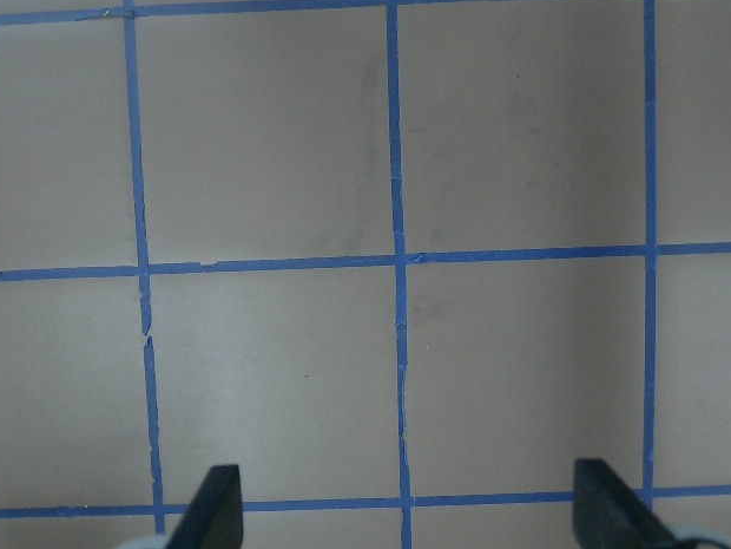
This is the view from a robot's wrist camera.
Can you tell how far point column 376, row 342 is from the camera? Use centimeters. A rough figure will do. 53 cm
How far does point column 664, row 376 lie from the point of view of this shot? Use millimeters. 530 mm
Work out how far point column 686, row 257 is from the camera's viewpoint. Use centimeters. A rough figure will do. 52 cm
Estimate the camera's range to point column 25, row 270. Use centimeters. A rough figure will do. 52 cm
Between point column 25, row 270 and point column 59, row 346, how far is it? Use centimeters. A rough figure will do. 8 cm
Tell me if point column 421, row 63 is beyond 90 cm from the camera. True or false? False
